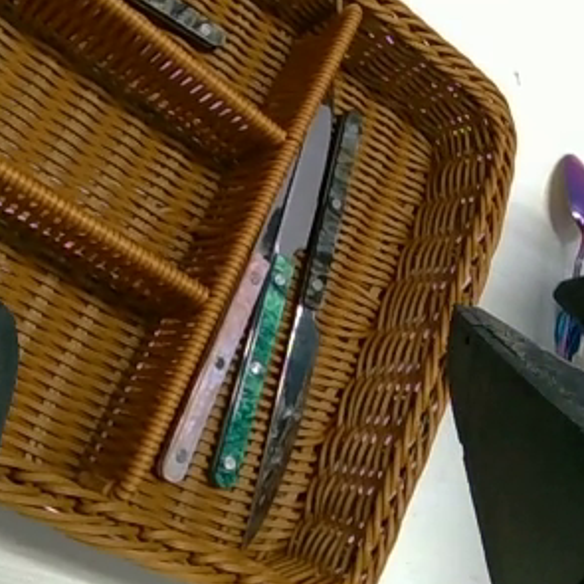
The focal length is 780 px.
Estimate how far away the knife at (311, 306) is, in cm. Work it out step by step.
Real size ≈ 21.7 cm
Opposite edges: (263, 519), (355, 113)
Size in the image = √((355 - 263)² + (519 - 113)²) = 416 px
Distance = focal length × real size / size in the image = 780 × 21.7 / 416 = 40.7 cm
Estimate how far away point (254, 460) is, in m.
0.374
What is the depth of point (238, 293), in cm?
37.8
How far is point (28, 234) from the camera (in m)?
0.328
